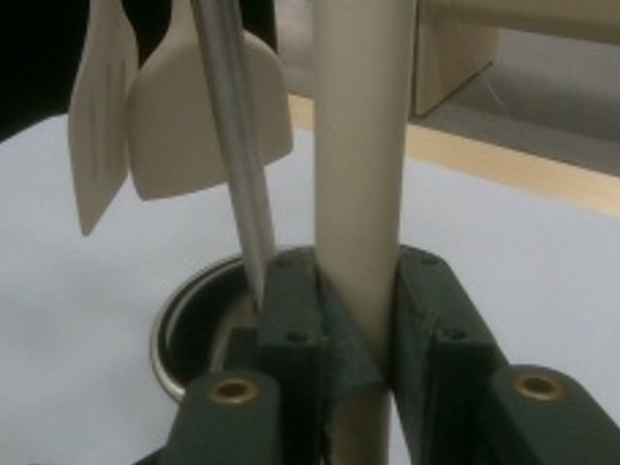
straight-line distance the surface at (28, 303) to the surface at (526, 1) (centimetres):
160.2
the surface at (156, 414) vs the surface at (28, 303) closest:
surface at (156, 414)
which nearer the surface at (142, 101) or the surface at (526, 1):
surface at (142, 101)
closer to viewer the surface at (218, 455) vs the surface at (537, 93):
surface at (218, 455)
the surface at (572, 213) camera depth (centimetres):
42.9
